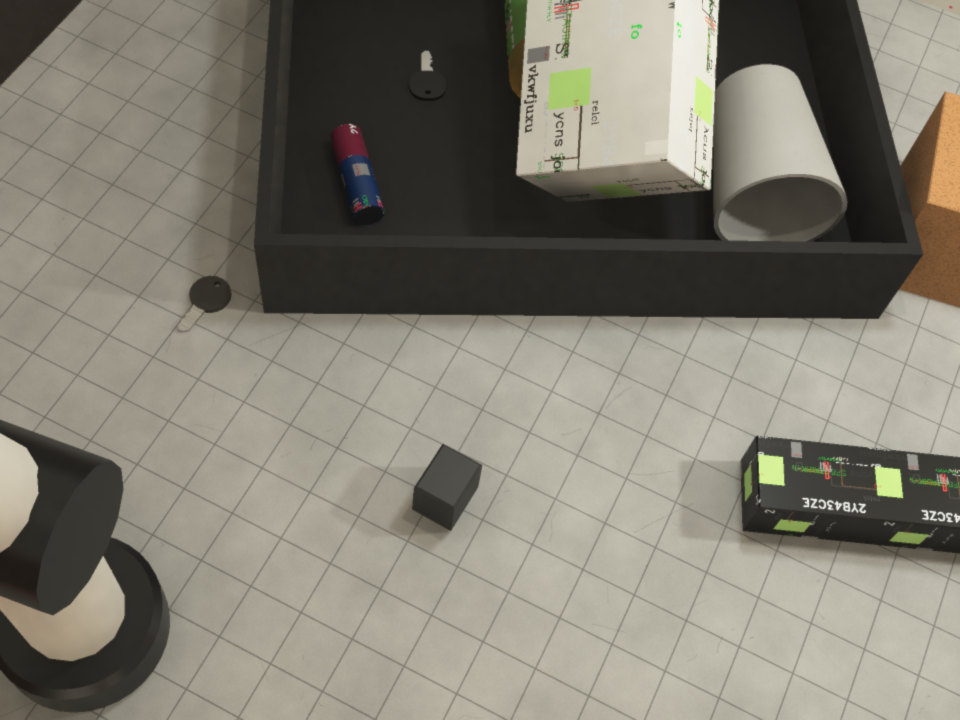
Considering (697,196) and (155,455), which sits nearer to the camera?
(155,455)

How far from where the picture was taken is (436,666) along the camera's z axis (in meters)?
0.662

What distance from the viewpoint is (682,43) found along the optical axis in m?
0.708

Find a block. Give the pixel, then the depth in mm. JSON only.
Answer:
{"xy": [446, 487], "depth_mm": 678}

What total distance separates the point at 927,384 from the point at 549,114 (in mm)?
297

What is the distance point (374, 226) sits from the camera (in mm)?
800

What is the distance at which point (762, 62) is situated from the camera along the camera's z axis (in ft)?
2.952

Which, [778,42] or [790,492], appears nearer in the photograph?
[790,492]

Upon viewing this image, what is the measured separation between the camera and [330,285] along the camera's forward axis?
73.9cm

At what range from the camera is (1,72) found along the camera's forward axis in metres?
1.212

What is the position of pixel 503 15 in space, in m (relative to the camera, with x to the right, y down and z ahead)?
(0.018, -0.257, 0.903)

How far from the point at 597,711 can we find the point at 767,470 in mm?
167

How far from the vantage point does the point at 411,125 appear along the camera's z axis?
84.4cm

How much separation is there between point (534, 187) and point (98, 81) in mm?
314

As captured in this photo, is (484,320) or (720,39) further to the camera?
(720,39)

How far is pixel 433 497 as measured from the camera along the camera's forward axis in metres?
0.675

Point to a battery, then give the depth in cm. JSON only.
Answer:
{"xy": [357, 174], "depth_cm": 79.4}

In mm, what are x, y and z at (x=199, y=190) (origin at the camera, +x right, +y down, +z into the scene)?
(-187, -113, 807)

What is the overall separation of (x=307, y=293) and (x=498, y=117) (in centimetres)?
20.7
